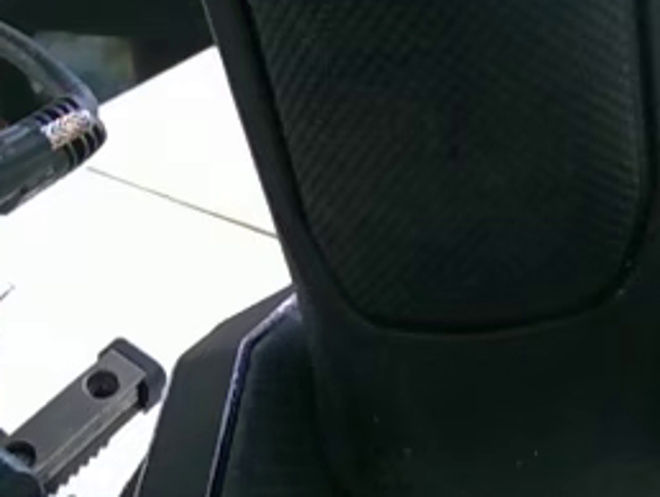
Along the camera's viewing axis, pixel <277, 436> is 79 millimetres out.
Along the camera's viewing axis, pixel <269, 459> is 77 millimetres out.
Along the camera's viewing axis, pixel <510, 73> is 59 millimetres out.
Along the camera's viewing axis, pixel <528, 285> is 66 millimetres out.
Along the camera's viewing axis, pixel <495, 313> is 67 millimetres out.
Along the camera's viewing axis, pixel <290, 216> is 68 millimetres out.
